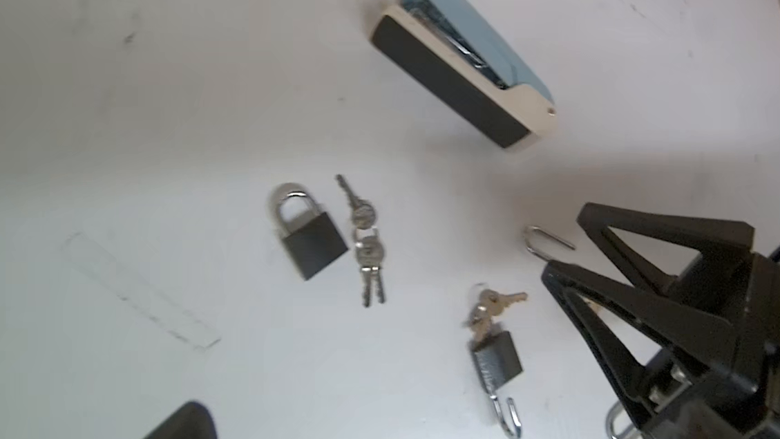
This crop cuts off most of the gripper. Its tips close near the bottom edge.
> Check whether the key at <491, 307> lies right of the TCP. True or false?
True.
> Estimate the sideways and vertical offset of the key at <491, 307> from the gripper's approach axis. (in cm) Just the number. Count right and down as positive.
(3.7, 15.1)
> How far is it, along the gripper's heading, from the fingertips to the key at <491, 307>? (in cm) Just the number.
20.0
